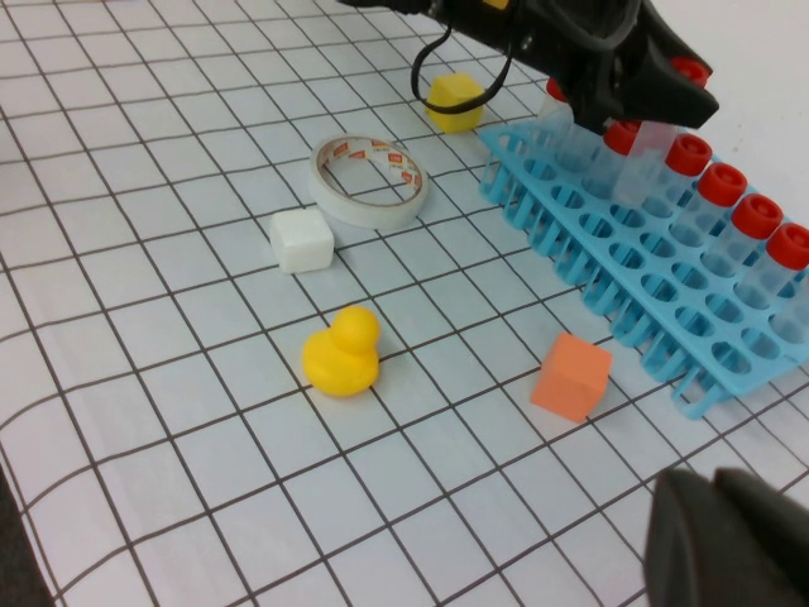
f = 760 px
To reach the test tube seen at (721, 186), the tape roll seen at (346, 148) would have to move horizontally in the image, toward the right.
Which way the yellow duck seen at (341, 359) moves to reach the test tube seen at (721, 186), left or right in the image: right.
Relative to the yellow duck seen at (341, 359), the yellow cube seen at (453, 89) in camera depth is farther.
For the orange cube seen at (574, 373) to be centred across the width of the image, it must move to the left.
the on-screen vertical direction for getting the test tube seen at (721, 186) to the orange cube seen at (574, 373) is down
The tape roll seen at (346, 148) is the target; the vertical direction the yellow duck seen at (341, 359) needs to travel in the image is up.
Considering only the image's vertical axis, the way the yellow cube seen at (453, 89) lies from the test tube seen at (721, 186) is up.
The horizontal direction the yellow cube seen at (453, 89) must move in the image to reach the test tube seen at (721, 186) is right.
